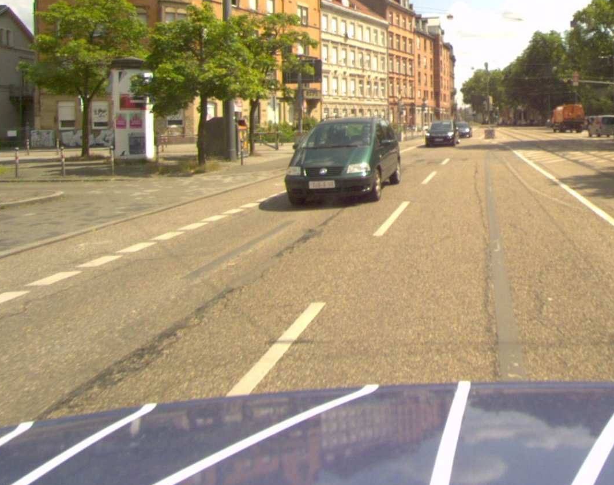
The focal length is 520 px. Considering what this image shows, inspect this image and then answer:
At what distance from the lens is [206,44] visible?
19167mm

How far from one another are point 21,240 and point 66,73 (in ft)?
63.9

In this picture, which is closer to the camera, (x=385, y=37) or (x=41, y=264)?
(x=41, y=264)

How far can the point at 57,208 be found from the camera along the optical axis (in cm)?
1382

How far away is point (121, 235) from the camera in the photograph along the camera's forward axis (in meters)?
10.3

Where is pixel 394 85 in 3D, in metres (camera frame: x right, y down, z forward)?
(11.86, -21.15, 69.98)

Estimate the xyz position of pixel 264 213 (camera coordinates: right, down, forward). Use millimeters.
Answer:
(-693, -613, 11270)

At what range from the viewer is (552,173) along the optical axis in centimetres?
1457

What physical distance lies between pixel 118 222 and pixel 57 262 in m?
3.02

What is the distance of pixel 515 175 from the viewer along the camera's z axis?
578 inches

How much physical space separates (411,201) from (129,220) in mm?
5510

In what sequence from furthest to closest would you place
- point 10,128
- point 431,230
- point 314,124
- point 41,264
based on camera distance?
point 10,128 → point 314,124 → point 41,264 → point 431,230

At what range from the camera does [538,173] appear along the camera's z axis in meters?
14.7

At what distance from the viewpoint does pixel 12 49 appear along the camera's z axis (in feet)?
163

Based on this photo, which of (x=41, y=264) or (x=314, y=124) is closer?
(x=41, y=264)

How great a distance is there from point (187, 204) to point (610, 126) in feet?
110

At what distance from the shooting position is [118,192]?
53.4 feet

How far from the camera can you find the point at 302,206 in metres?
10.9

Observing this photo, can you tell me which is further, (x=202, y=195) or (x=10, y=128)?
(x=10, y=128)

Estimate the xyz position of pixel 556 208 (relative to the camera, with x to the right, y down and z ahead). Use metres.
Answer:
(4.55, -0.48, 8.97)

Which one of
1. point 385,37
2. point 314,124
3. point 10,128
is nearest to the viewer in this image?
point 314,124

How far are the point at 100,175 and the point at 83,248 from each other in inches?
450

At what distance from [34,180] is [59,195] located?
4.07 metres
